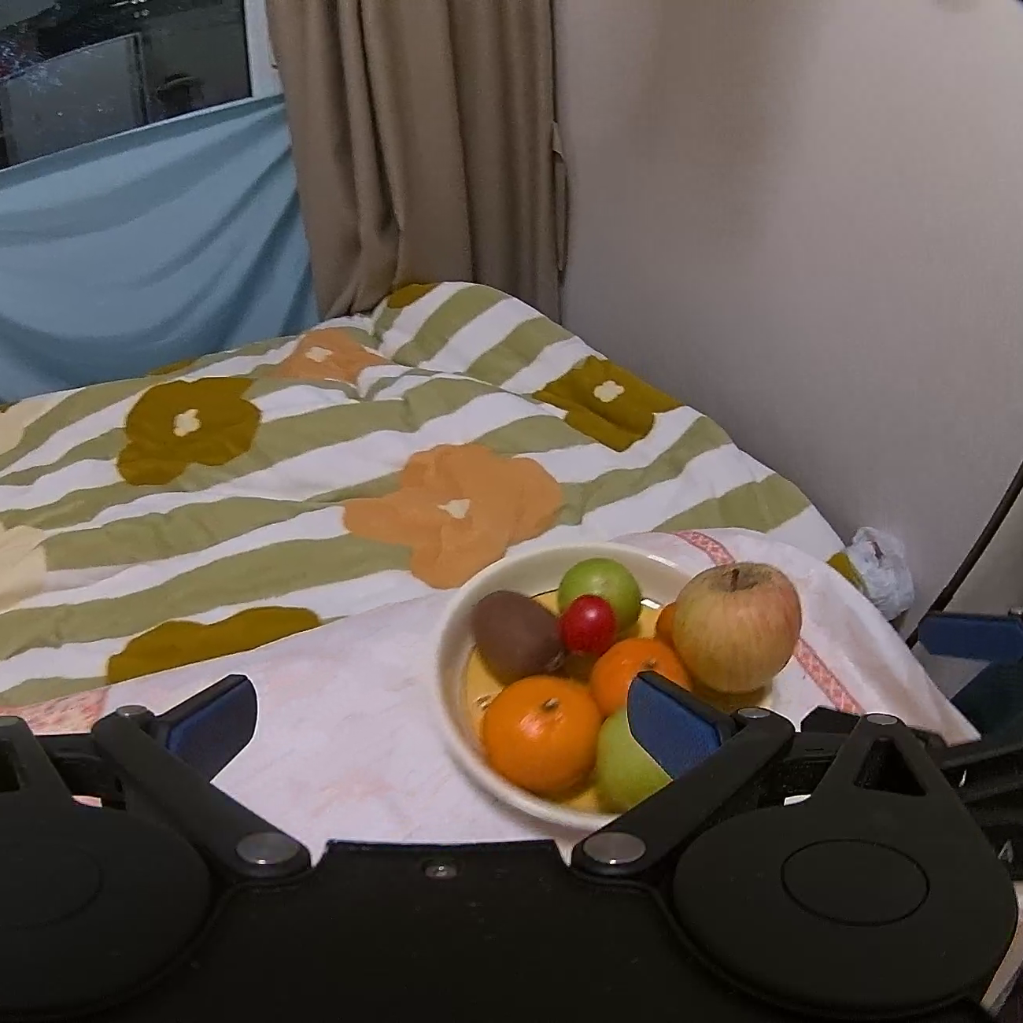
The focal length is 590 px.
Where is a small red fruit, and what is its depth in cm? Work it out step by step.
Pixel: (589, 626)
Opposite edges: (558, 620), (616, 628)
Span in pixels = √((616 − 558)² + (628 − 620)²) = 59 px
Real span ≈ 3.2 cm
Depth = focal length × real span ÷ span in pixels = 590 × 3.2 ÷ 59 = 32.0 cm
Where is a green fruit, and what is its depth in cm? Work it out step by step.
Pixel: (598, 577)
Opposite edges: (563, 577), (640, 606)
Span in pixels = √((640 − 563)² + (606 − 577)²) = 82 px
Real span ≈ 5.0 cm
Depth = focal length × real span ÷ span in pixels = 590 × 5.0 ÷ 82 = 36.0 cm
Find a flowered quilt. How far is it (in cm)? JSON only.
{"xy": [230, 502], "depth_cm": 75.7}
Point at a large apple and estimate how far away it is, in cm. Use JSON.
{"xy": [737, 616], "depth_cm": 25.8}
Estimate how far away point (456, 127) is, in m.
1.01
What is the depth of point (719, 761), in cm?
8.1
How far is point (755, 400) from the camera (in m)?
0.96
